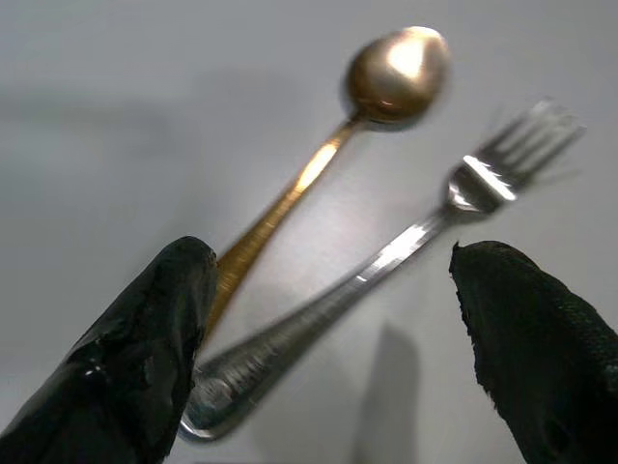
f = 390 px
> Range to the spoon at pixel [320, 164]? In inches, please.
5.8 inches
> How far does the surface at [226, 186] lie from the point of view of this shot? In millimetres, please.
136 millimetres
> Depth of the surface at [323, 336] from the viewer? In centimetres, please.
12.2 centimetres
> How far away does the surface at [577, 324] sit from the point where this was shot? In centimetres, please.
6.4 centimetres
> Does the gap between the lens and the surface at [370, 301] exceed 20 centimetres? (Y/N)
N
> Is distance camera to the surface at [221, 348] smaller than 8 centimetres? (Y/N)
N
